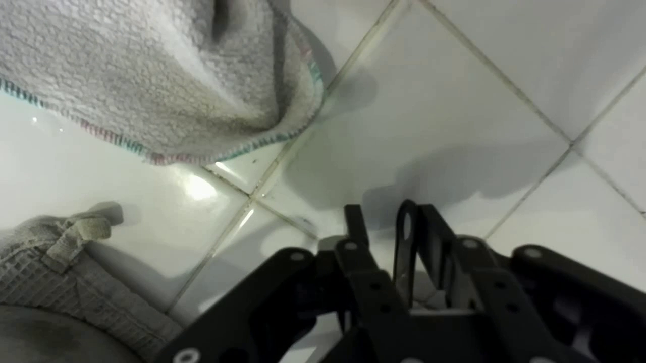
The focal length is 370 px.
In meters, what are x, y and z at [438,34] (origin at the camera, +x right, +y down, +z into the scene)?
(0.047, -0.063, 0.155)

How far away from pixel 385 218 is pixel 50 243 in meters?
0.154

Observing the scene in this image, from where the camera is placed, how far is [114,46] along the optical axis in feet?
0.452

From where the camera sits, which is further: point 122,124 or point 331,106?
point 331,106

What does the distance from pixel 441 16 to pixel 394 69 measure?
2.8 centimetres

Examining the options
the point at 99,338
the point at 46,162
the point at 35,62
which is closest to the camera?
the point at 35,62

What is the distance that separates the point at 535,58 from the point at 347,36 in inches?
3.29

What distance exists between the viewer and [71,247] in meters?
0.166

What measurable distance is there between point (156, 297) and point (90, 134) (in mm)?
86

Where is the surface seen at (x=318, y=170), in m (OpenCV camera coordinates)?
(-0.003, -0.006, 0.172)

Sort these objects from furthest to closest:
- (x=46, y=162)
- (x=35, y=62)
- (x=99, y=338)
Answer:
(x=99, y=338), (x=46, y=162), (x=35, y=62)

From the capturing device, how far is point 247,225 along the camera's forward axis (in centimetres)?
17.8

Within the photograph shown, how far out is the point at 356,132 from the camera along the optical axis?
167 mm

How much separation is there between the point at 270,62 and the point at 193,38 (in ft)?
0.089

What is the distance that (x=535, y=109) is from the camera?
17.1 cm

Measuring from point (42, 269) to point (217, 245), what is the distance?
7.6cm

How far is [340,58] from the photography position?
154 millimetres

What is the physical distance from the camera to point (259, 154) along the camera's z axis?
166 millimetres

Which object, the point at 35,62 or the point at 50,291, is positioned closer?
the point at 35,62

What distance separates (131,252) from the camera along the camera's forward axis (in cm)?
17.7

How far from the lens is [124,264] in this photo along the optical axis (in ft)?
0.588

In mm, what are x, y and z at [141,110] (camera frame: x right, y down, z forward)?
(-71, -28, 143)
